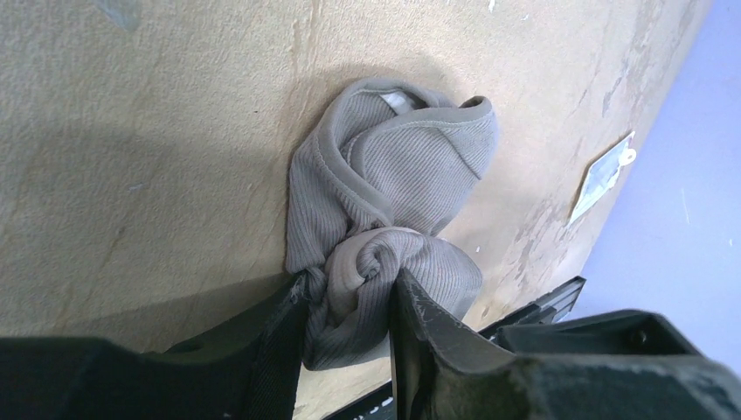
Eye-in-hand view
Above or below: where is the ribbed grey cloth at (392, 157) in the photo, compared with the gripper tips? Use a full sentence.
The ribbed grey cloth at (392, 157) appears above the gripper tips in the photo.

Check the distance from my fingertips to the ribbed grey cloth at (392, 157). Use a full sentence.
The ribbed grey cloth is located 48 millimetres from the end effector's fingertips.

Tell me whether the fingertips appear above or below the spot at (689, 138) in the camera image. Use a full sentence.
The fingertips appear below the spot at (689, 138) in the camera image.

